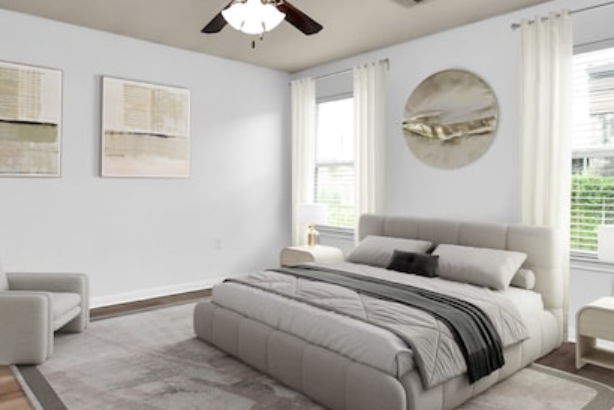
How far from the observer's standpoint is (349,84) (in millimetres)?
5780

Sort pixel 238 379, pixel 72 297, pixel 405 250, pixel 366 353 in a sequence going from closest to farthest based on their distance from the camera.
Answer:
pixel 366 353 → pixel 238 379 → pixel 72 297 → pixel 405 250

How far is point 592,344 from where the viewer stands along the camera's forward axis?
3704mm

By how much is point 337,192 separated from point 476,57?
2271mm

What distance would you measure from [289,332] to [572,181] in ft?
8.89

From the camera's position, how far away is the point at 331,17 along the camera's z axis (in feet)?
13.9

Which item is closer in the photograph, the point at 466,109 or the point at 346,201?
the point at 466,109

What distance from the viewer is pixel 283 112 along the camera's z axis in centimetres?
638

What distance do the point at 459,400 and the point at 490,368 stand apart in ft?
0.91

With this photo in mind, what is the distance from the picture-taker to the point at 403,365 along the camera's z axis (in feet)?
8.18

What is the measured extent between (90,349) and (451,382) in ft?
8.28

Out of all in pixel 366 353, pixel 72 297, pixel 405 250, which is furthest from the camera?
pixel 405 250

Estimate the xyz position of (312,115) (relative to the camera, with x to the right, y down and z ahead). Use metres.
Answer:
(0.05, -1.18, 6.12)

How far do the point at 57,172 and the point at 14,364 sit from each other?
185cm

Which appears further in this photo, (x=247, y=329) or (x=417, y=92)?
(x=417, y=92)

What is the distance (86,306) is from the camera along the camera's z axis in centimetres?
386

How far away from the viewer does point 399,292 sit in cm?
332

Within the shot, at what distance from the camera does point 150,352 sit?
348 centimetres

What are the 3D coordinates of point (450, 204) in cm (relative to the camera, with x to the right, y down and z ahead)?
(140, -2, 486)

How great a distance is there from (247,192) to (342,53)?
207 centimetres

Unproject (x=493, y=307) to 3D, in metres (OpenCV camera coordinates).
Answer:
(1.19, 0.65, 3.22)

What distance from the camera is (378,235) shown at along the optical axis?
16.2 feet
